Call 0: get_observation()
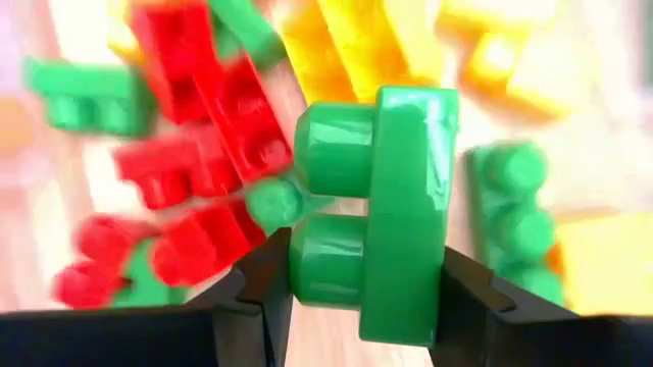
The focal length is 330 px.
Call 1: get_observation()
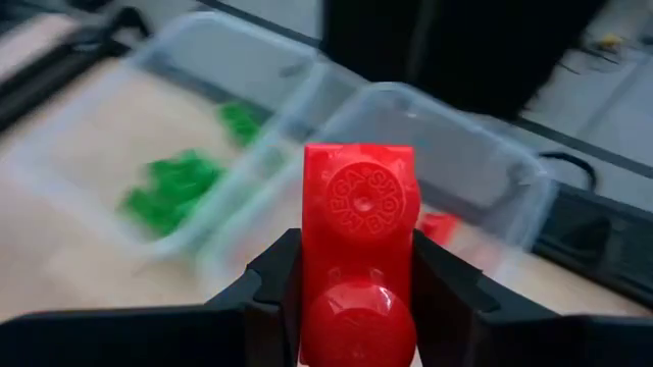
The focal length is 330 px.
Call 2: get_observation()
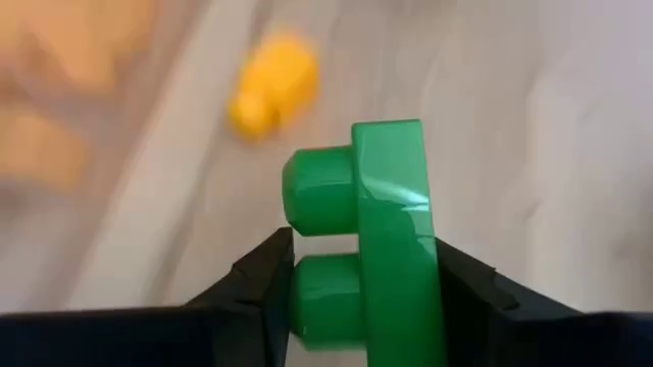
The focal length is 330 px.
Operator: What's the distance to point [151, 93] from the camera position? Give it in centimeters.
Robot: 20.2 cm.
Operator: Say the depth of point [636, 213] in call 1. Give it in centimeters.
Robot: 39.6 cm.
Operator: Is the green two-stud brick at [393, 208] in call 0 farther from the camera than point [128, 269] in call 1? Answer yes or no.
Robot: No.
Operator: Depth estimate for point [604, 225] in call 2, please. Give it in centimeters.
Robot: 17.9 cm.
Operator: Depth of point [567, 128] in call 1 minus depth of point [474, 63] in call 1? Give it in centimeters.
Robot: 29.2 cm.
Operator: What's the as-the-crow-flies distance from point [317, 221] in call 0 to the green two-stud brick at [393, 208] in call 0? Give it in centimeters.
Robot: 2.1 cm.
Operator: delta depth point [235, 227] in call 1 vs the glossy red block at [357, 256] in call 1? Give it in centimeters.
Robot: 17.3 cm.
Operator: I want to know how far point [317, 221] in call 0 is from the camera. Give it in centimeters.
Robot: 8.9 cm.
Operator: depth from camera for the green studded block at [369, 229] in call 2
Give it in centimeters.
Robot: 8.5 cm.
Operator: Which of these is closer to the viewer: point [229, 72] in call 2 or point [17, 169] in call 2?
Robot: Point [17, 169] in call 2.
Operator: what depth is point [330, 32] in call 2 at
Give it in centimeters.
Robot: 21.9 cm.
